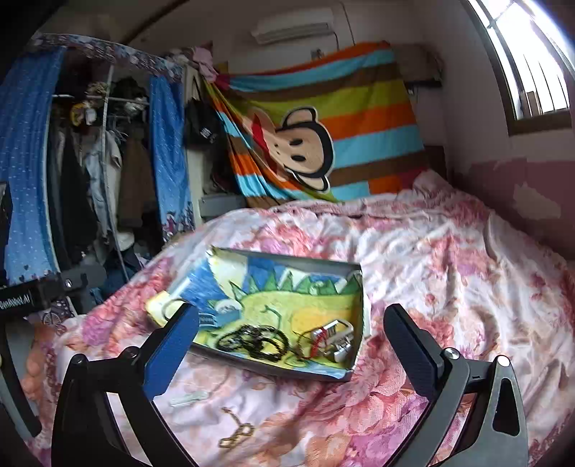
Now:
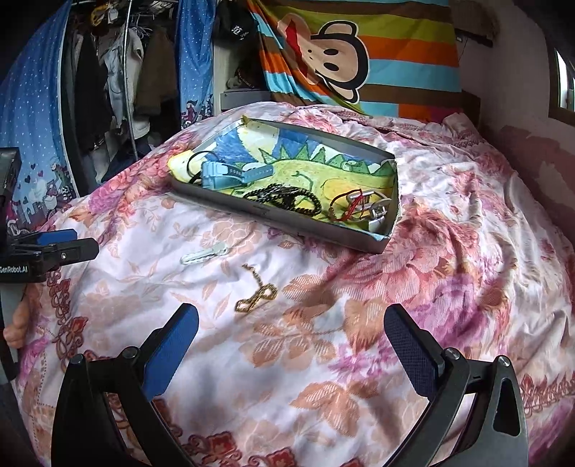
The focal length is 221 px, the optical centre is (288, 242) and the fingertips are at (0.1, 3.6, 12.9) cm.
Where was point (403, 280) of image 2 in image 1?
[366, 410]
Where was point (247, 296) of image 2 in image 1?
[228, 435]
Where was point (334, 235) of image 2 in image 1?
[302, 374]
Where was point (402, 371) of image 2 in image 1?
out of view
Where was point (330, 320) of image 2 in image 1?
[294, 458]
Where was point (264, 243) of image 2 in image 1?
[239, 386]
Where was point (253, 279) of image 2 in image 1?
[232, 420]
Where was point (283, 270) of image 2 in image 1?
[258, 410]
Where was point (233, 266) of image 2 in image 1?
[214, 409]
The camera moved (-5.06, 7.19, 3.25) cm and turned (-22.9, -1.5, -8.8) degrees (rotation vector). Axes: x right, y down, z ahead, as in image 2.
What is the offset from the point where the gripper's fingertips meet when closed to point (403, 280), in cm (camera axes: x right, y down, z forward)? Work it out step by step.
Same point in image 1: (366, 410)
Lens distortion: noticeable, but triangulation still works here
Corrected for the turn = (366, 410) rotated by (22.9, 1.5, 8.8) degrees = (341, 307)
Disparity in x = 341 - 403 = -62 px
Pixels from centre = 341 - 288 = 53 px
Depth = (focal length * move right - pixels from centre * move ahead) / disparity = (221 * (-5.06) - 53 * 3.25) / (-62) = (-1118.26 - 172.25) / (-62) = -1290.51 / (-62) = 20.8 cm
Right of the camera ≈ 12.0 cm
Down from the camera ≈ 4.0 cm
Offset = (right, down, depth) - fingertips = (12.0, 4.0, 20.8) - (0.1, 3.6, 12.9) = (11.9, 0.4, 7.9) cm
Between the fingers? no
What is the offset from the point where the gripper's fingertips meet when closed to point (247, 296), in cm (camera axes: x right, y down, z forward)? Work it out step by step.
Same point in image 1: (228, 435)
Lens distortion: too large to triangulate
Depth ≈ 21.9 cm
Right of the camera ≈ -4.2 cm
Down from the camera ≈ 5.5 cm
Offset = (right, down, depth) - fingertips = (-4.2, 5.5, 21.9) - (0.1, 3.6, 12.9) = (-4.3, 1.9, 9.0) cm
Between the fingers? no
